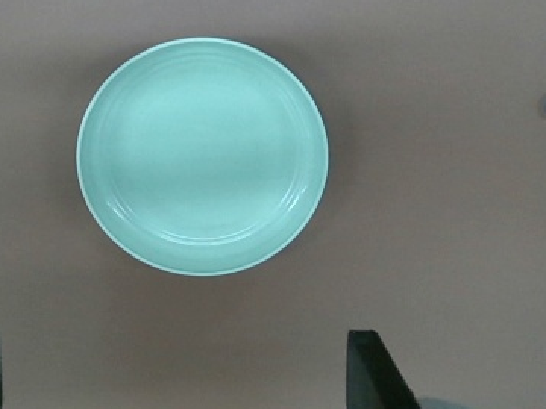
What is the projected distance from the fingertips to the green plate located at column 202, row 152 along the approach direction?

0.320 metres

Which way should you move, and how far in each direction, so you point directly at the green plate located at column 202, row 152?

0.002 metres right and 0.009 metres up

